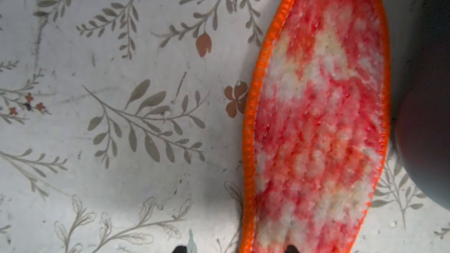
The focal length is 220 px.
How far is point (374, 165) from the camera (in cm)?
11.1
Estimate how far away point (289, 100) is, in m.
0.11
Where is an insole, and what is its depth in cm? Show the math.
Pixel: (315, 124)
Opposite edges: (243, 140), (384, 156)
Span in the image = √((384 − 243)² + (156 − 140)²) = 142 px
True span ≈ 7.3 cm
Depth = focal length × true span / span in the image = 220 × 7.3 / 142 = 11.3 cm
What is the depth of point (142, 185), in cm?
11.5
